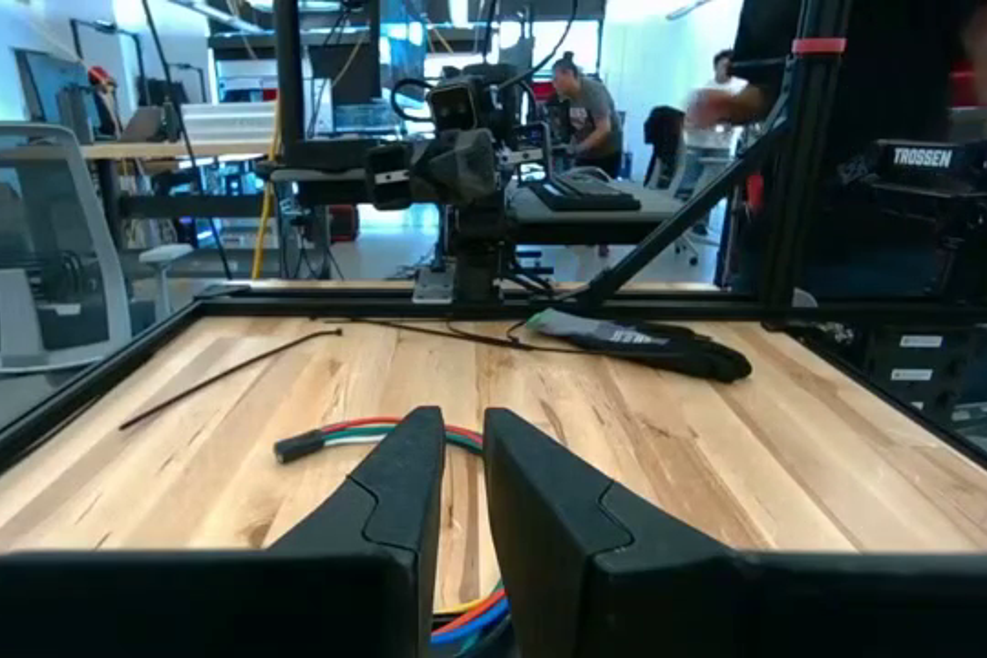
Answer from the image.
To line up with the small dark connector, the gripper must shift left.
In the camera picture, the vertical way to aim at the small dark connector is down.
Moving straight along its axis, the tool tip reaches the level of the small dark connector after 30 centimetres.
